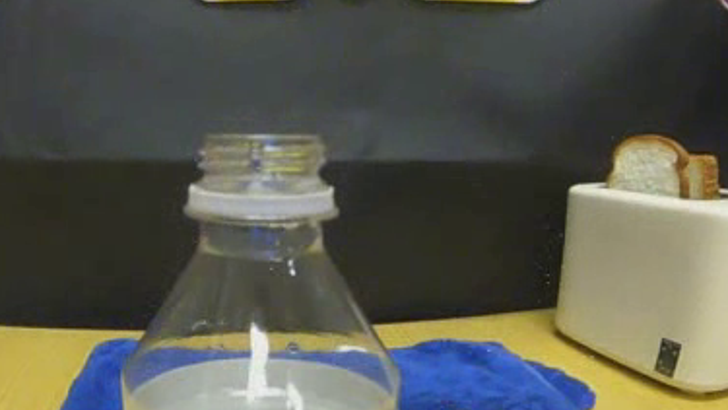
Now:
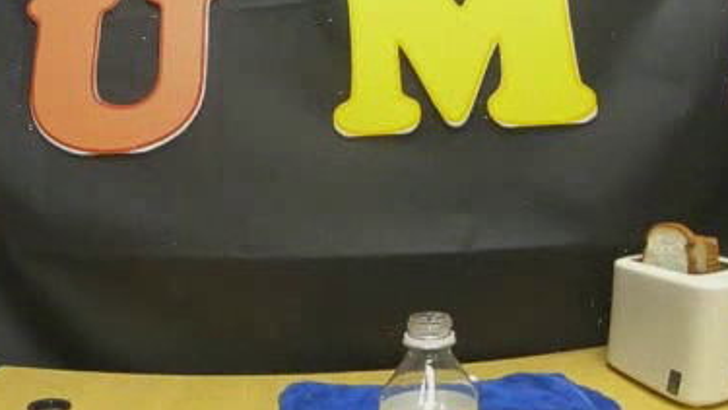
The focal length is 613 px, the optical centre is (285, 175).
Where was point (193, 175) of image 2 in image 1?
[1, 49]
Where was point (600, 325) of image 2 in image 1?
[545, 278]
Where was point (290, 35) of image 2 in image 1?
out of view
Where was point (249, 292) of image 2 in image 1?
[57, 212]
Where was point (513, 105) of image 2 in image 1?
out of view
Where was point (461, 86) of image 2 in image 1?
out of view
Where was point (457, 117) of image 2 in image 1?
out of view
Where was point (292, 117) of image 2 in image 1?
out of view
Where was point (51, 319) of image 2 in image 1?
out of view
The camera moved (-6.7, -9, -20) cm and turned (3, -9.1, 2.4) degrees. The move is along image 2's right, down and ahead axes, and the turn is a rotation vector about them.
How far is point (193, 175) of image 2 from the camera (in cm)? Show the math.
Same point in image 1: (1, 49)
Lens distortion: too large to triangulate
Estimated depth ≈ 72.2 cm
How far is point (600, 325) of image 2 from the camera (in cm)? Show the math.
Same point in image 1: (545, 278)
Lens distortion: too large to triangulate
Estimated depth ≈ 69.1 cm
